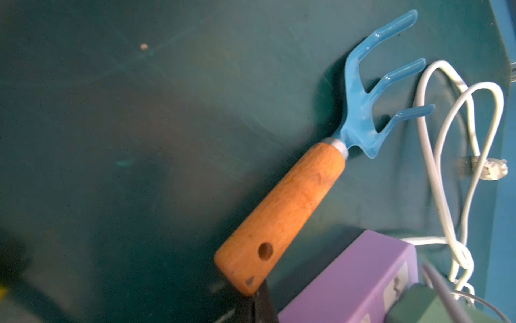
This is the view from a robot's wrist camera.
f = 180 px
Query: Is the purple power strip farther from the left or right edge of the photo? Return JSON.
Result: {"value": "left"}
Query: Explaining to a person looking back at the camera: is the purple power strip on their right or left relative to the wooden handle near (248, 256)? Return JSON.
Result: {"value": "left"}
